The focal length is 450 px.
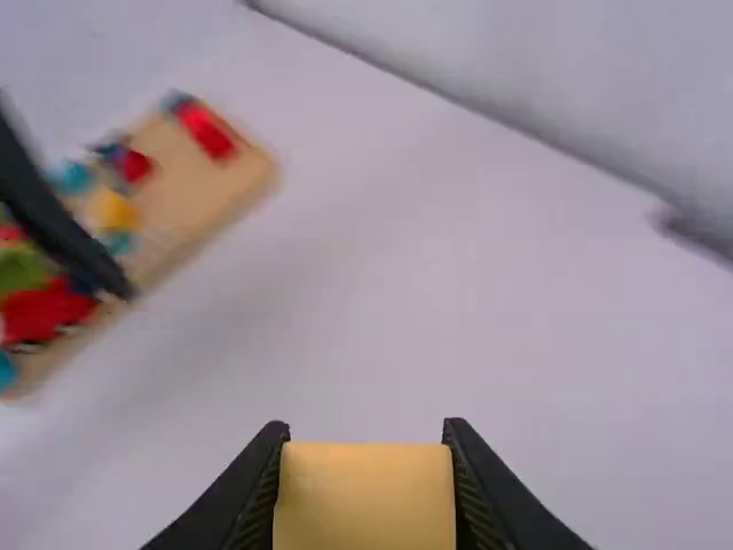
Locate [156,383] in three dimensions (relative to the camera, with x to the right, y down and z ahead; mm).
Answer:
(-196, 95, 414)

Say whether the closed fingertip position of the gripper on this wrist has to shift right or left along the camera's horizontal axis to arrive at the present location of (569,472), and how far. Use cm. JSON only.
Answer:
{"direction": "right", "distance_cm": 12.6}

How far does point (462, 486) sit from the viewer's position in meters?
0.078

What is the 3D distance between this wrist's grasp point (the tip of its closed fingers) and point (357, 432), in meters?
0.251

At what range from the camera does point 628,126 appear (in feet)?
1.196

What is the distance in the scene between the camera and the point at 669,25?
0.291 meters

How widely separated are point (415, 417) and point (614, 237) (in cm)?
21.3

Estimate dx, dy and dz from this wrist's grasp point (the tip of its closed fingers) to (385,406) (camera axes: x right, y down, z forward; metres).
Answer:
(0.012, 0.060, 0.243)

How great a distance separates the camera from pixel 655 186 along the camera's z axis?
380mm

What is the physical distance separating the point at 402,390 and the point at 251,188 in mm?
308

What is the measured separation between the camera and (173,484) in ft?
1.163

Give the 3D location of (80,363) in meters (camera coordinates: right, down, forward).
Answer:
(-0.294, 0.085, 0.455)

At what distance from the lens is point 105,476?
376 mm

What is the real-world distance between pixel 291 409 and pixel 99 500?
0.585ft

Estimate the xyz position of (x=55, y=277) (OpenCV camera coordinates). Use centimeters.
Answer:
(-33.2, -0.3, 47.2)

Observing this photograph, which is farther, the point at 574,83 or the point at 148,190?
the point at 148,190

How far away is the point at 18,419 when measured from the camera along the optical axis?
43.9 centimetres

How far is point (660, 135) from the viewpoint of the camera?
347 millimetres

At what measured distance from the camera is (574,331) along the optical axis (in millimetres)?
326

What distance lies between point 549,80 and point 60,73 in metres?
0.649

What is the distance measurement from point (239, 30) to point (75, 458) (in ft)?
2.182

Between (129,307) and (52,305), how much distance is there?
7.2cm

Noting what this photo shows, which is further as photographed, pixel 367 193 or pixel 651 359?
pixel 367 193

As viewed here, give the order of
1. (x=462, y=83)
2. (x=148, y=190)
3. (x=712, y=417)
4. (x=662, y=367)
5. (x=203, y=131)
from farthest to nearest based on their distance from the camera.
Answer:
(x=148, y=190), (x=203, y=131), (x=462, y=83), (x=662, y=367), (x=712, y=417)

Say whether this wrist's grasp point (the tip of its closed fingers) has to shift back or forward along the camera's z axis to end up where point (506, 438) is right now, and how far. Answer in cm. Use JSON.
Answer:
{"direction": "forward", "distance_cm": 20.6}

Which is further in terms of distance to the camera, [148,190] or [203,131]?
[148,190]

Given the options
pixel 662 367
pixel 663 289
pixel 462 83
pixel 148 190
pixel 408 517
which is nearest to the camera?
pixel 408 517
